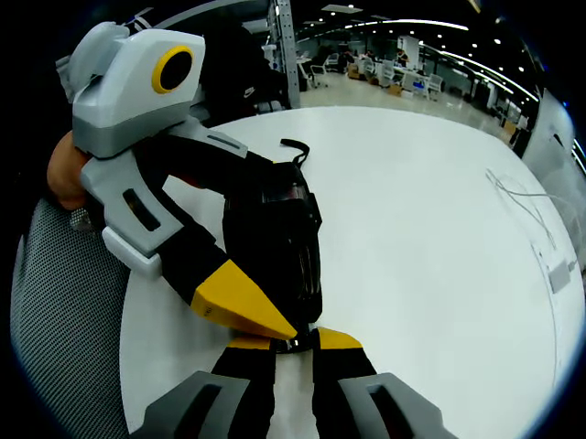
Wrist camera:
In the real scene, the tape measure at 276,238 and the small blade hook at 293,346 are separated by 0.073 meters, point to point.
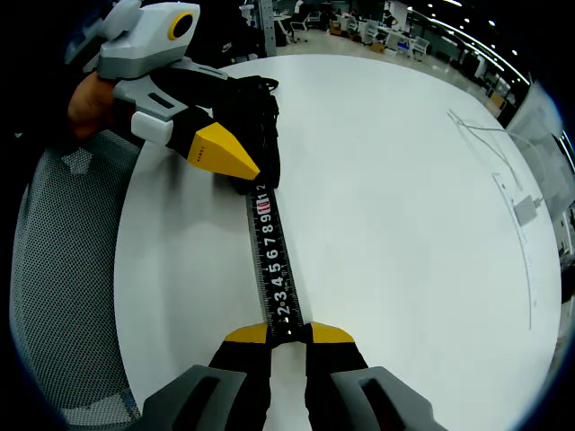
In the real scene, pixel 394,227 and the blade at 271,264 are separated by 0.108 meters, point to point.
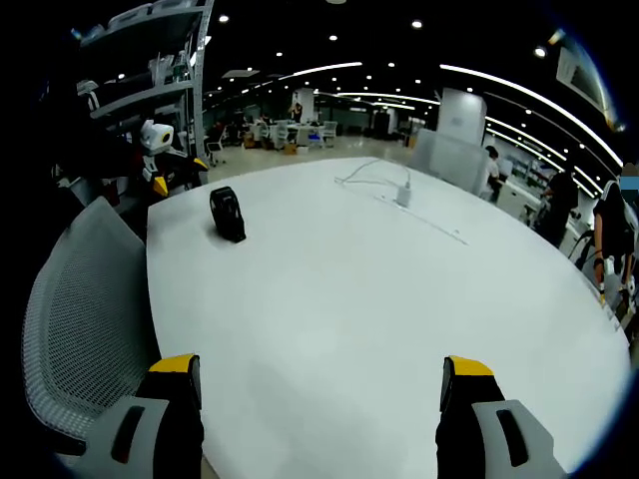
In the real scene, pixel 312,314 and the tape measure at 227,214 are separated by 0.234 meters, point to point.
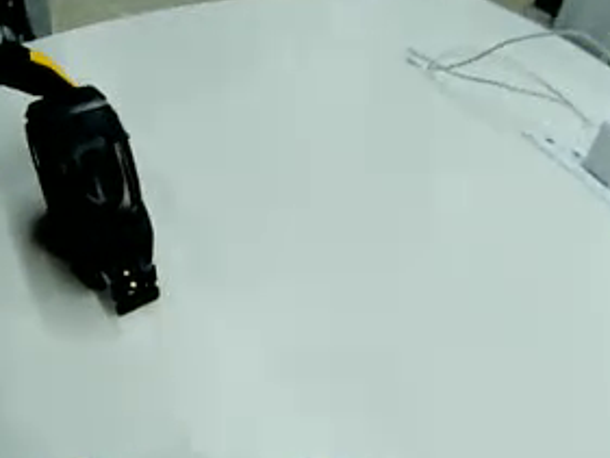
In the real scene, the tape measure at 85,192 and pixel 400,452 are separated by 0.186 meters, point to point.
